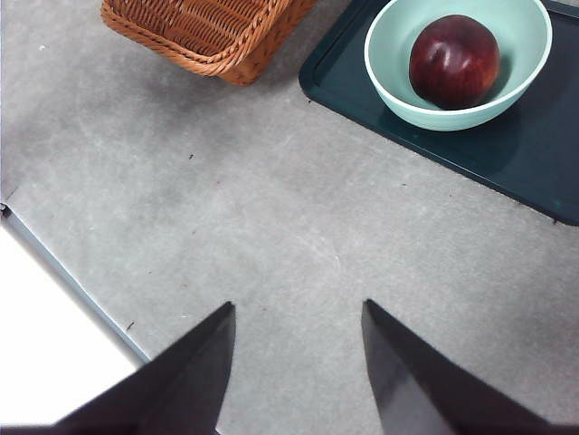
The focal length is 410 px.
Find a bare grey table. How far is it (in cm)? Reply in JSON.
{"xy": [272, 236], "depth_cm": 33.1}
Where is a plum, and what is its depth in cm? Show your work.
Pixel: (452, 61)
Opposite edges: (414, 42), (494, 82)
Span in pixels = √((494 - 414)² + (82 - 42)²) = 89 px
Physical span ≈ 6.3 cm
Distance from the camera = focal length · physical span / span in pixels = 410 · 6.3 / 89 = 29.0 cm
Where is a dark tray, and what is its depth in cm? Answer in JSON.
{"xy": [507, 167], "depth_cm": 29.6}
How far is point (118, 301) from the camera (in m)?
0.351
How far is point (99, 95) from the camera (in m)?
0.451
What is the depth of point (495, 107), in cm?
26.4
